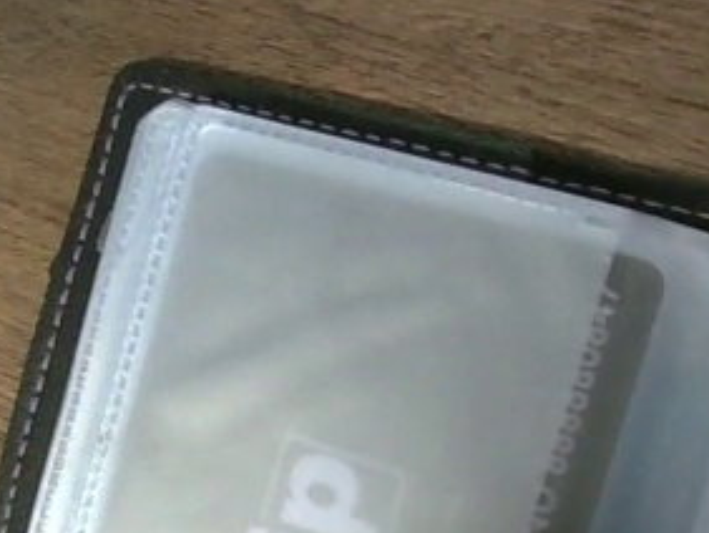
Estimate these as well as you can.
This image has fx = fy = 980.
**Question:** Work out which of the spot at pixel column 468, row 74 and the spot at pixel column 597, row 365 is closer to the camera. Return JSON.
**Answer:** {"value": "spot at pixel column 597, row 365"}

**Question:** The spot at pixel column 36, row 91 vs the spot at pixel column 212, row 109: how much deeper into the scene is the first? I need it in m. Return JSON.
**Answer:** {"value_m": 0.024}

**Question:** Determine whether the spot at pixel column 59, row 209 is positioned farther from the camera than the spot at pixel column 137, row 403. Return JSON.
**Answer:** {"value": true}

